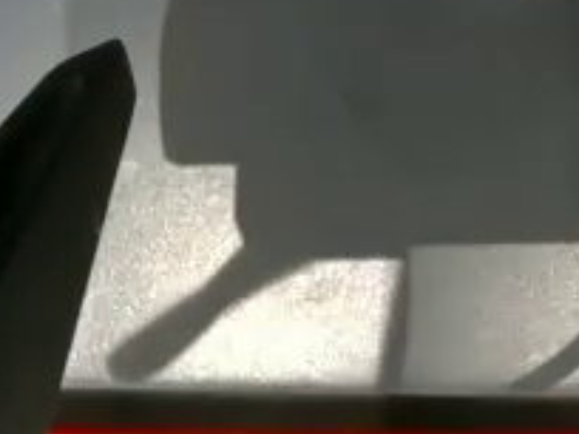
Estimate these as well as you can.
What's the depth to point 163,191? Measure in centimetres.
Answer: 17.6 centimetres
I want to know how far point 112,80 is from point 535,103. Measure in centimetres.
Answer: 7.8 centimetres
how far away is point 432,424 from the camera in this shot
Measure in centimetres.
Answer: 18.3 centimetres
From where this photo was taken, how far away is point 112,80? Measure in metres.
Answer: 0.129 metres
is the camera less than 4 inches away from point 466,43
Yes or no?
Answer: No
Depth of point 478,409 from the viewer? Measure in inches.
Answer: 7.2 inches
